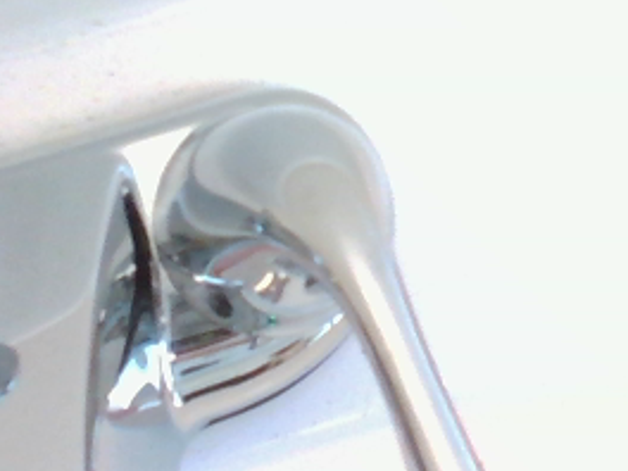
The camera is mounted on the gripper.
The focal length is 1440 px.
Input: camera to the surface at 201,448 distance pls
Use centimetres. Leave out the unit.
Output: 25.0
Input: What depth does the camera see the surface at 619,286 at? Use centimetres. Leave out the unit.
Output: 26.8
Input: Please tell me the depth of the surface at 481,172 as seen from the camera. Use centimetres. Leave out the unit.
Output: 26.6
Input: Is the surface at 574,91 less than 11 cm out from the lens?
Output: No
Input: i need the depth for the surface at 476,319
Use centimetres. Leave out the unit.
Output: 26.2
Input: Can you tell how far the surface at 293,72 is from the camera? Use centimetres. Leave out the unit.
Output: 26.2
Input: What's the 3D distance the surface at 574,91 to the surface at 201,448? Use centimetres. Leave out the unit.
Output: 9.6
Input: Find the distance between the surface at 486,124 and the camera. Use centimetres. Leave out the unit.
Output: 26.7
